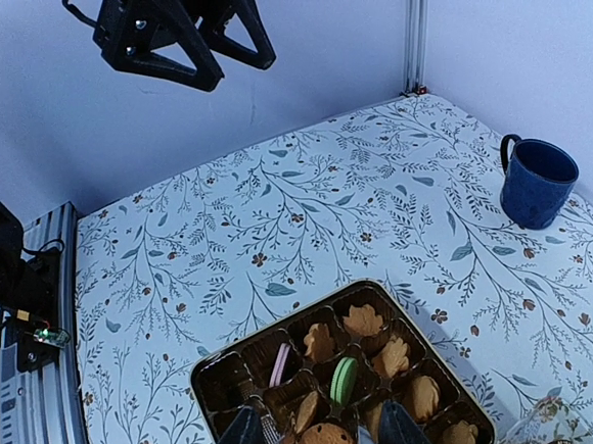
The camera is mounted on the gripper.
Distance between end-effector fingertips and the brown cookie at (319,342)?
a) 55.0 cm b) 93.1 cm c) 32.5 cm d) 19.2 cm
d) 19.2 cm

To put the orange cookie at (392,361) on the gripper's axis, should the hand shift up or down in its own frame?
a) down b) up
a) down

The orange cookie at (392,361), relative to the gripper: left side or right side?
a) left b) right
b) right

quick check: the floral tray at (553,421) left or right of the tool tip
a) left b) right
b) right

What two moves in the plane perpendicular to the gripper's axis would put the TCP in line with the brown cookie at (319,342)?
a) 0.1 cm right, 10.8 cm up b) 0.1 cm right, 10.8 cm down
b) 0.1 cm right, 10.8 cm down

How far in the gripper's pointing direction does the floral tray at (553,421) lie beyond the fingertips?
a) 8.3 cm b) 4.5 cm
a) 8.3 cm

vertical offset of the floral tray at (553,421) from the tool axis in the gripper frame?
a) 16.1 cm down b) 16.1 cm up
a) 16.1 cm down

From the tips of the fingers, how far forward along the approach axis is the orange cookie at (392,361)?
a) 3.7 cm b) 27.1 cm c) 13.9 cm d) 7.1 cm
c) 13.9 cm

